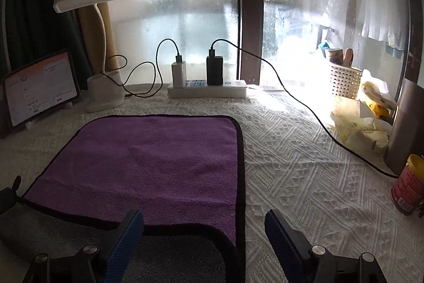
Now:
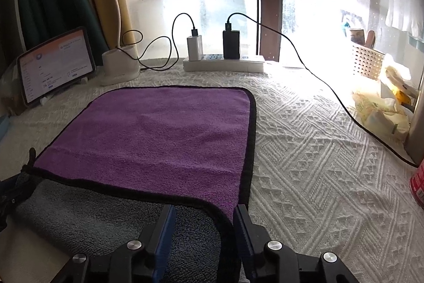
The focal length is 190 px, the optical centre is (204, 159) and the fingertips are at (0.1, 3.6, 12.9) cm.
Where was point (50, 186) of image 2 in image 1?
[47, 220]
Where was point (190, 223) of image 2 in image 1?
[194, 251]
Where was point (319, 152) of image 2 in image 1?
[304, 176]
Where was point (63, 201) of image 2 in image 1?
[64, 236]
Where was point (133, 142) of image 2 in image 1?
[128, 176]
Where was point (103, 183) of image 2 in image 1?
[103, 219]
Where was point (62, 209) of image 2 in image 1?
[65, 245]
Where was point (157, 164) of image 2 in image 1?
[155, 198]
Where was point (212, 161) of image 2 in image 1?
[207, 193]
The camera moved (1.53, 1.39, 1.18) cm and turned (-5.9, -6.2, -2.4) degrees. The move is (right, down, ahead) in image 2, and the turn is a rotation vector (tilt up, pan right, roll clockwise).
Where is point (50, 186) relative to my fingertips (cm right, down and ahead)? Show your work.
In image 1: (47, 220)
Lens distortion: too large to triangulate
Estimated depth ≈ 16.1 cm
Right of the camera ≈ -17.4 cm
Down from the camera ≈ 3.1 cm
From the fingertips = (right, down, depth) - fingertips = (-17.4, 3.1, 16.1) - (0.1, 3.6, 12.9) = (-17.5, -0.5, 3.2) cm
Would the fingertips close on that exact spot? no
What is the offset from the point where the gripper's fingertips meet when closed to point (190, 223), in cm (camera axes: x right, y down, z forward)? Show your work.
In image 1: (194, 251)
Lens distortion: small
With the camera's turn undone = (194, 251) rotated by (5.9, 6.2, 2.4) degrees = (211, 228)
Parallax in x = 211 - 190 = 21 px
Pixels from centre = 211 - 204 = 7 px
Depth = (focal length * move right - pixels from centre * move ahead) / parallax = (190 * 1.53 - 7 * 1.18) / 21 = (290.7 - 8.26) / 21 = 282.44 / 21 = 13.4 cm
Right of the camera ≈ -1.0 cm
Down from the camera ≈ 4.8 cm
From the fingertips = (right, down, depth) - fingertips = (-1.0, 4.8, 13.4) - (0.1, 3.6, 12.9) = (-1.1, 1.2, 0.5) cm
Would the fingertips close on that exact spot? maybe
